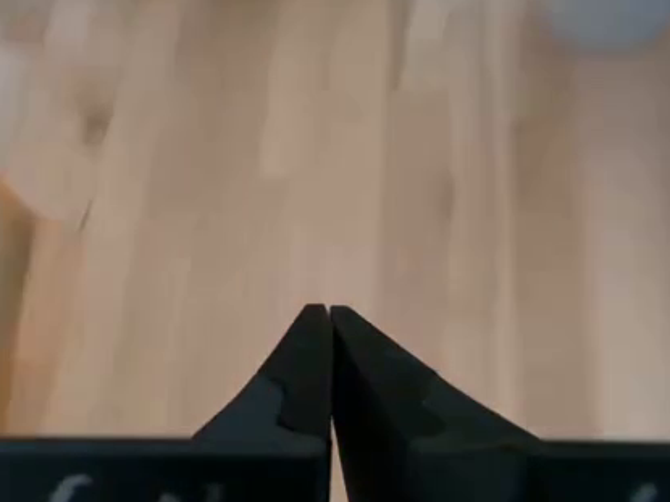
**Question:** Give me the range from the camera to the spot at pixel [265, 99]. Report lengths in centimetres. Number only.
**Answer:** 45.2

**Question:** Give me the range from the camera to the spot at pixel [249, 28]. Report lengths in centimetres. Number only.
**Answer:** 47.9

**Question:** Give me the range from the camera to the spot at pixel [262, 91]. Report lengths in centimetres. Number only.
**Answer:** 45.5

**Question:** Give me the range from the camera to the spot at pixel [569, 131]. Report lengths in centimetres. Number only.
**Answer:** 43.3

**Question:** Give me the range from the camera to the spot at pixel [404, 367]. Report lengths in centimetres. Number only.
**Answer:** 7.9

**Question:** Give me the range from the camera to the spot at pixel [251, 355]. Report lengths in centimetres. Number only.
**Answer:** 37.9

